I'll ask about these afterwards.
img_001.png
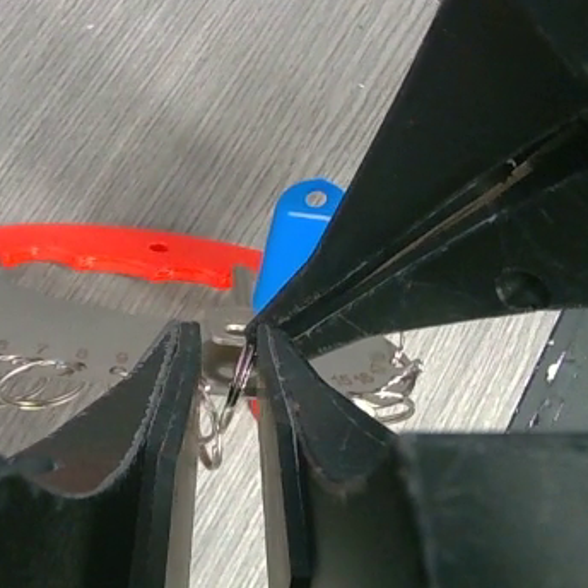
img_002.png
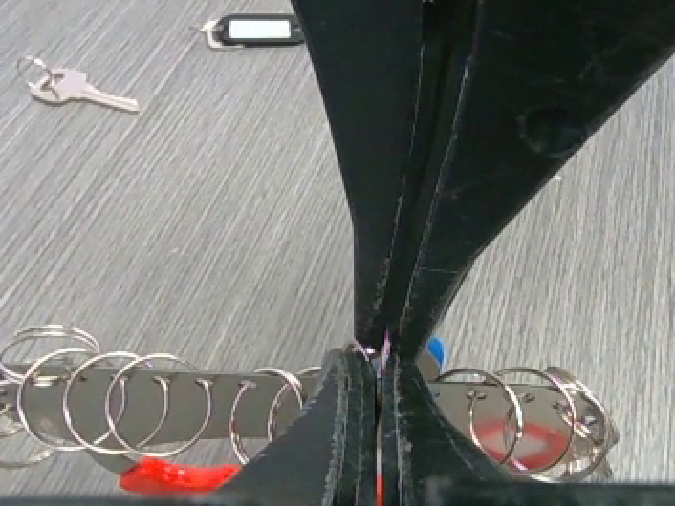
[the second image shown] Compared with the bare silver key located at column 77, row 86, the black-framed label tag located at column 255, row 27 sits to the right in the photo.
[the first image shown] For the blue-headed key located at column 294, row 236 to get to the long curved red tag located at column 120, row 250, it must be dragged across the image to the left.
